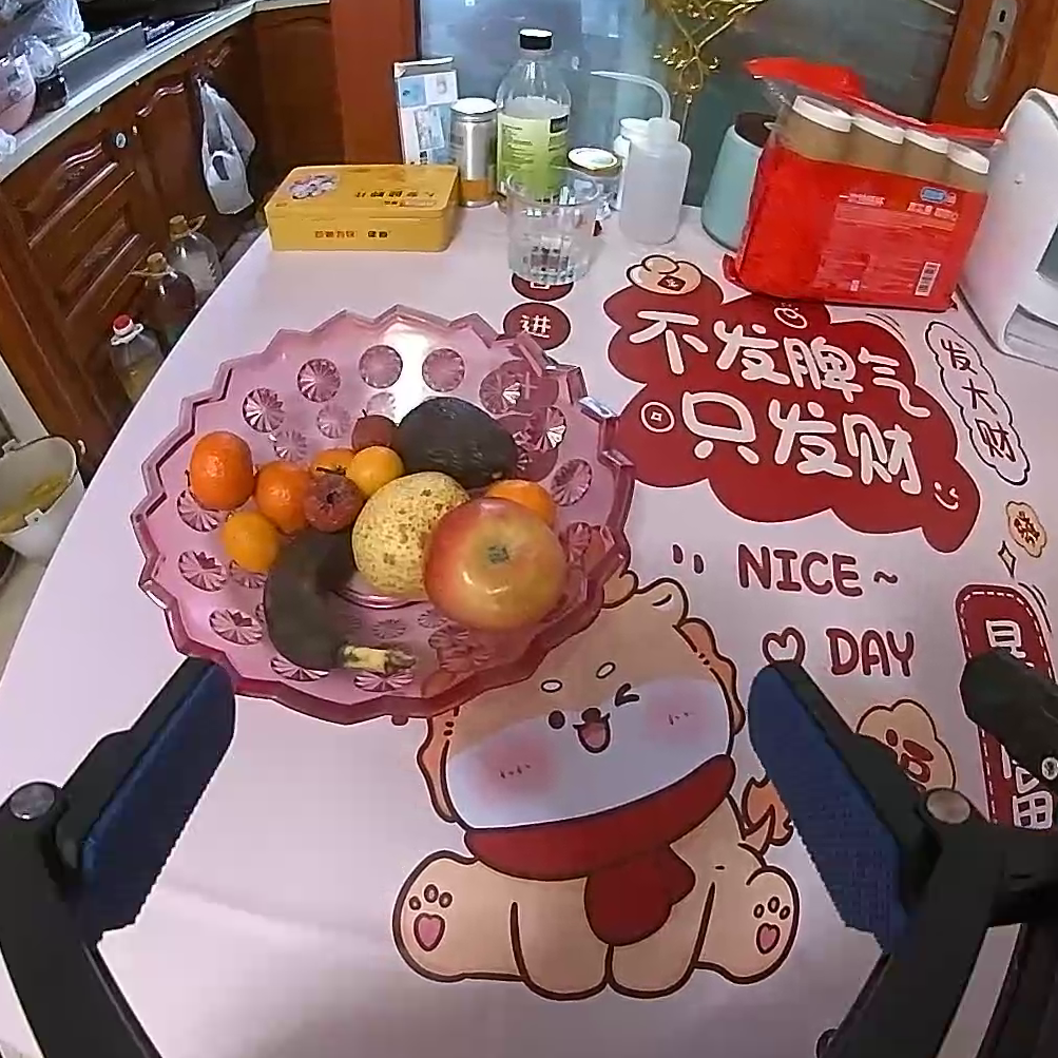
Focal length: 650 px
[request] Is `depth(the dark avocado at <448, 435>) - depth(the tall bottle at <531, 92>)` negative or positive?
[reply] Negative.
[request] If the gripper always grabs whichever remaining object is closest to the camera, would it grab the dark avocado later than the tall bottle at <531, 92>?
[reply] No.
